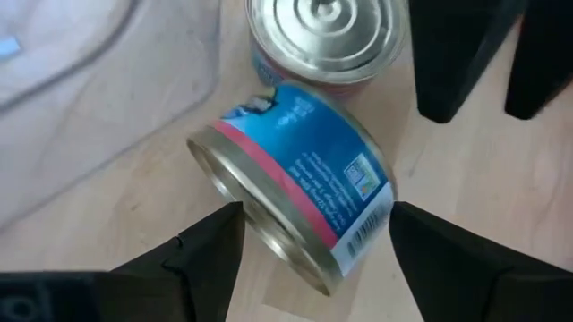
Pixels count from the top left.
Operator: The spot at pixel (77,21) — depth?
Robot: 17.4 cm
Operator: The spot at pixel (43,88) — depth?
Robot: 16.3 cm
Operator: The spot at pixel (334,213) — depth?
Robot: 9.1 cm
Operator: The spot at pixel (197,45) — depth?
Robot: 18.1 cm
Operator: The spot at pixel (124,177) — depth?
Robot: 15.8 cm
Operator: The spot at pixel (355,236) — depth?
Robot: 9.6 cm
